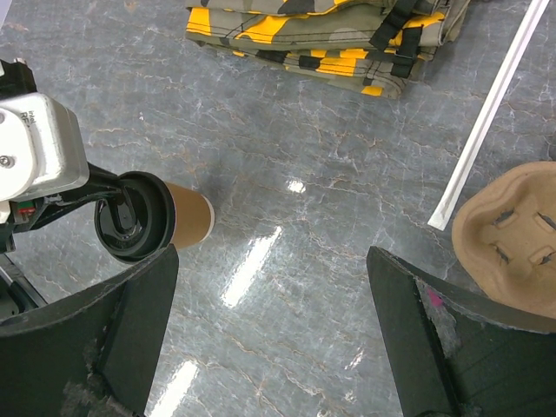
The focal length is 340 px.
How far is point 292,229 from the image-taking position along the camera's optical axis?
367 mm

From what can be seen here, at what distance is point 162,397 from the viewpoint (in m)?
0.422

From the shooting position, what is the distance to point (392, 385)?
1.061 ft

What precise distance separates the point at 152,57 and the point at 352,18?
0.273 m

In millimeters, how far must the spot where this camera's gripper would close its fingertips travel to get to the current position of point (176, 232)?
194

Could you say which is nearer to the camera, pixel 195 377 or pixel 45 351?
pixel 45 351

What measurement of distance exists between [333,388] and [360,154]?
0.240 metres

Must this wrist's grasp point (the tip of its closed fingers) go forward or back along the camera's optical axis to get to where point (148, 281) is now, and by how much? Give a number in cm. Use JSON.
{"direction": "back", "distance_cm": 3.2}

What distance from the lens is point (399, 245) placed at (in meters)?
0.326

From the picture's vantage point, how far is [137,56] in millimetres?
458

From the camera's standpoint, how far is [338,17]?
315mm

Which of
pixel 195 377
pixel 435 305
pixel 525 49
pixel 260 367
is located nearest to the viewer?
pixel 435 305

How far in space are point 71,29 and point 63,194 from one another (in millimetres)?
423

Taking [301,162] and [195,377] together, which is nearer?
[301,162]

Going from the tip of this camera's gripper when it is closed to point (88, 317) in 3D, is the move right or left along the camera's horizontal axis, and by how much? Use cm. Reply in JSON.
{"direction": "left", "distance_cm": 4.3}

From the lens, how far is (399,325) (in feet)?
0.373

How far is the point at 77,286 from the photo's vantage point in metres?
0.484

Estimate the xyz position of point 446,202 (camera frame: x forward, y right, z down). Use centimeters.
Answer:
(31.0, 15.6, -0.6)

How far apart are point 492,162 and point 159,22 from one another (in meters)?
0.430

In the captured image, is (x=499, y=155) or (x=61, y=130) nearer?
(x=61, y=130)

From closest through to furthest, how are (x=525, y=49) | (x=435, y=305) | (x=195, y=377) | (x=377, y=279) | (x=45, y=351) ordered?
(x=45, y=351) → (x=435, y=305) → (x=377, y=279) → (x=525, y=49) → (x=195, y=377)

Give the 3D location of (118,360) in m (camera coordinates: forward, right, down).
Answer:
(0.094, -0.044, 0.042)

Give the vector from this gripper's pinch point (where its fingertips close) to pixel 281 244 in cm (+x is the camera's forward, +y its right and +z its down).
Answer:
(22.2, 0.8, 1.8)

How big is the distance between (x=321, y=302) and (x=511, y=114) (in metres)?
0.248

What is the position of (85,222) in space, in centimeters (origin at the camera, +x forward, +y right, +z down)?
(48.3, -27.3, 1.9)

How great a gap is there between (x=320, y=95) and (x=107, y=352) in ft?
1.075

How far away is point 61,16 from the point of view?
20.47 inches
